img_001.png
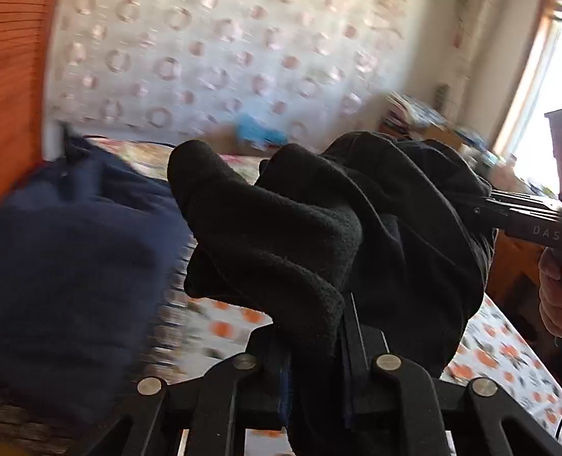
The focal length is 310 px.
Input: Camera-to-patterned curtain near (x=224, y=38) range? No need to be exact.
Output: approximately 1.6 meters
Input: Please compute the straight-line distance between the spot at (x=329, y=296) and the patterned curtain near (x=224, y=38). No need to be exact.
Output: approximately 1.9 meters
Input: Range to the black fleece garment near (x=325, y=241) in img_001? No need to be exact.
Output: approximately 0.1 meters
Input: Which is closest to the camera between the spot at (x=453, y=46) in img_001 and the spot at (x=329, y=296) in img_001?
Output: the spot at (x=329, y=296) in img_001
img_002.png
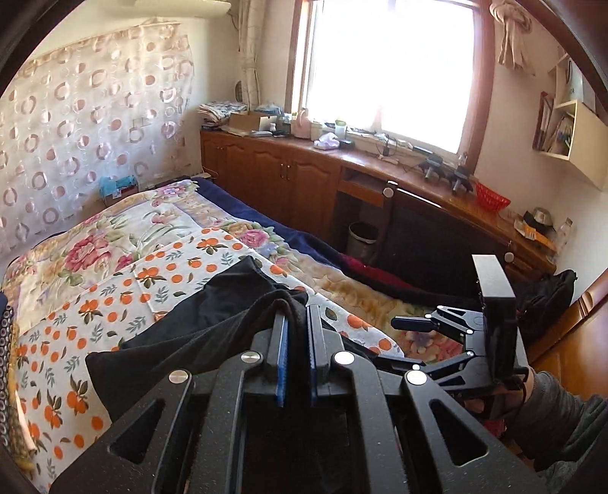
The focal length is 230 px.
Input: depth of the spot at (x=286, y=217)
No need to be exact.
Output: approximately 1.6 meters
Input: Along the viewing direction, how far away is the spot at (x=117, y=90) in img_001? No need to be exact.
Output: approximately 1.5 meters
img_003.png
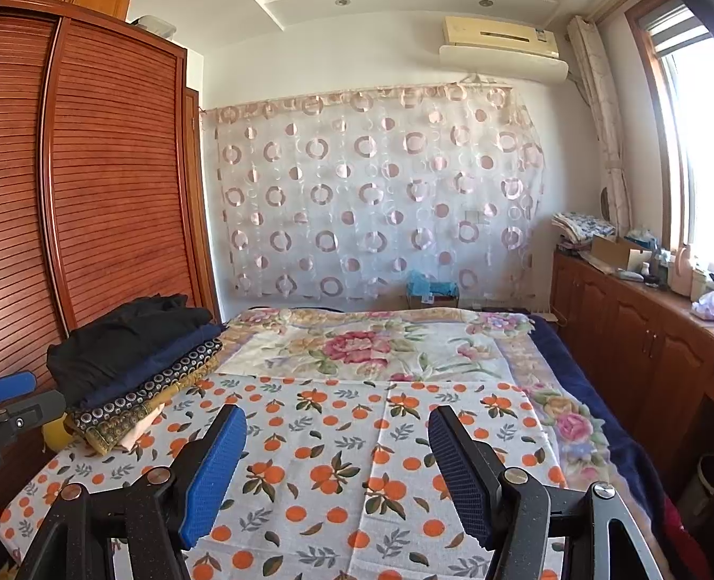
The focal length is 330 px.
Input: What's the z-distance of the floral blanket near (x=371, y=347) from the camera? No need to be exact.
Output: approximately 1.2 meters
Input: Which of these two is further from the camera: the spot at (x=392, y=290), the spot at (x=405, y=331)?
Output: the spot at (x=392, y=290)
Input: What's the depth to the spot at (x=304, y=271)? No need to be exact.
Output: approximately 2.2 meters
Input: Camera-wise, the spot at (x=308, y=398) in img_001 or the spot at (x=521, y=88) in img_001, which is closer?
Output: the spot at (x=308, y=398) in img_001
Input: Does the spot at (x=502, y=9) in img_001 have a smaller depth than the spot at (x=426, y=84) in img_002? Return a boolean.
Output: false
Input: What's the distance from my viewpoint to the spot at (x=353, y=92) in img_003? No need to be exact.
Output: approximately 1.8 meters
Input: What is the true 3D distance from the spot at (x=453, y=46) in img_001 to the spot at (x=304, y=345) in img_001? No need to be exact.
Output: approximately 2.5 meters
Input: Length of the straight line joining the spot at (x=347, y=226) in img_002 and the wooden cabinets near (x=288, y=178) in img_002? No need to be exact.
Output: approximately 0.5 meters
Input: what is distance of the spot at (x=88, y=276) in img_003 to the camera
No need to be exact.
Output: approximately 0.7 meters
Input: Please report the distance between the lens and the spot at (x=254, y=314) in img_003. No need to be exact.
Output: approximately 1.5 meters
